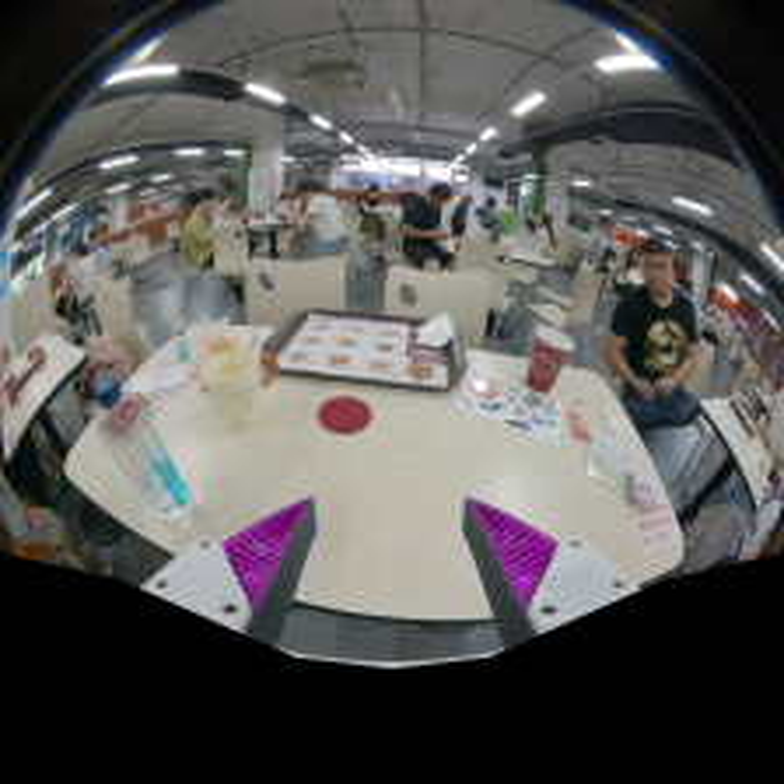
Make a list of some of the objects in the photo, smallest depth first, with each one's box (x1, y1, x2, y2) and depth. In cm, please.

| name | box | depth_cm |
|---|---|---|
| yellow cup | [203, 350, 276, 424] | 39.2 |
| red round coaster | [318, 399, 371, 434] | 50.2 |
| red paper cup | [525, 326, 574, 396] | 54.2 |
| sticker sheet | [455, 374, 564, 444] | 56.6 |
| brown serving tray | [262, 308, 469, 392] | 64.1 |
| sticker sheet | [276, 315, 448, 388] | 66.7 |
| white crumpled napkin | [416, 315, 455, 346] | 71.6 |
| beige chair | [245, 256, 346, 326] | 91.0 |
| beige chair | [385, 266, 490, 350] | 91.1 |
| beige chair | [458, 238, 511, 326] | 168.0 |
| beige chair | [525, 270, 602, 354] | 178.5 |
| beige chair | [214, 228, 248, 276] | 190.9 |
| beige chair | [553, 228, 584, 270] | 517.6 |

